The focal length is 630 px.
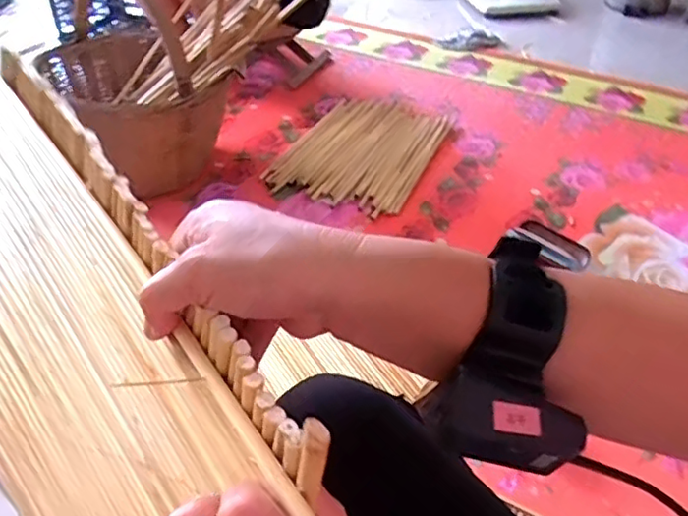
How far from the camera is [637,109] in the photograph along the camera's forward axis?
161.0 centimetres

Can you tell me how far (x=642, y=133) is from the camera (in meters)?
1.507

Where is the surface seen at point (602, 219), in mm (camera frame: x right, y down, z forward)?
(534, -79, 1290)

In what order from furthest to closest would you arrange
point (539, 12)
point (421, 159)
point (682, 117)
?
point (539, 12), point (682, 117), point (421, 159)

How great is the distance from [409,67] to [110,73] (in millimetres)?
809

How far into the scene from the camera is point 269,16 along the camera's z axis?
1.252 metres

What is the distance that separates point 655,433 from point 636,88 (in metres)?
1.593

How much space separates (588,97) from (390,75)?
0.538m

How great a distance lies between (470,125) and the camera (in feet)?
5.133

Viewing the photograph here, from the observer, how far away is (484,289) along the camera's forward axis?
28.5cm

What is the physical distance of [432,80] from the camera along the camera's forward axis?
1.723m

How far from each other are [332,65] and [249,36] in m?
0.595

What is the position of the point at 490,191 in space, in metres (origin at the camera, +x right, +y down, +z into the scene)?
(0.321, -0.146, 1.367)

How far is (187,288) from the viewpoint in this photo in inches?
10.82

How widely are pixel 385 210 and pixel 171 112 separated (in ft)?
1.535

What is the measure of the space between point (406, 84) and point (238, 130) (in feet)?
1.625

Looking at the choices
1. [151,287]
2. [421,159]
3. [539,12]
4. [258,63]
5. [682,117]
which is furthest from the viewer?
[539,12]

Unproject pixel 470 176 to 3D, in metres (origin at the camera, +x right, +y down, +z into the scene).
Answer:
(0.288, -0.186, 1.429)

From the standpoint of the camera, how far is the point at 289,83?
1.773 metres

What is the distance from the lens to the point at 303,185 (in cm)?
138.8

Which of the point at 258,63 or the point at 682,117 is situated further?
the point at 258,63

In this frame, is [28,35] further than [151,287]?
Yes

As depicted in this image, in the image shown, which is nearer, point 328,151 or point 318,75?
point 328,151
